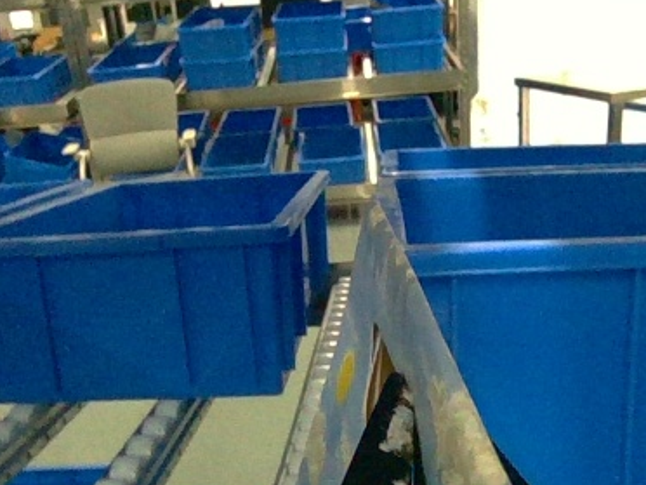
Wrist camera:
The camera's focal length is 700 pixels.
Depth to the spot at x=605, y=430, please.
roughly 15.7 in

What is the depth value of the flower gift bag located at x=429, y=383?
roughly 3.3 in

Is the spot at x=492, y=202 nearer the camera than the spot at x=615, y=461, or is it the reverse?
the spot at x=615, y=461

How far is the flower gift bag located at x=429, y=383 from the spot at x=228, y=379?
roughly 24.4 in

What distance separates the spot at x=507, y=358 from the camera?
roughly 15.4 in

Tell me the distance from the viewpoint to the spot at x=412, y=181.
roughly 27.9 in

